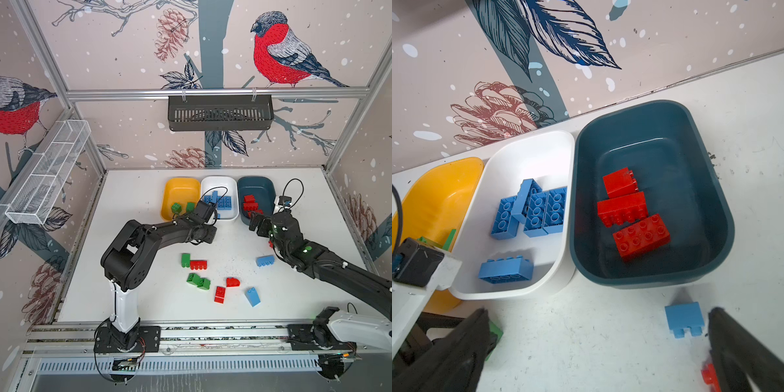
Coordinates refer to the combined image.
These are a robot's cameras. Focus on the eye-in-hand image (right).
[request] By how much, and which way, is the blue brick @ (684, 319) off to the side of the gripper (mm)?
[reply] right: 79mm
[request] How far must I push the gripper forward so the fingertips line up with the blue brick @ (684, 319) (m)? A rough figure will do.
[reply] 0.07m
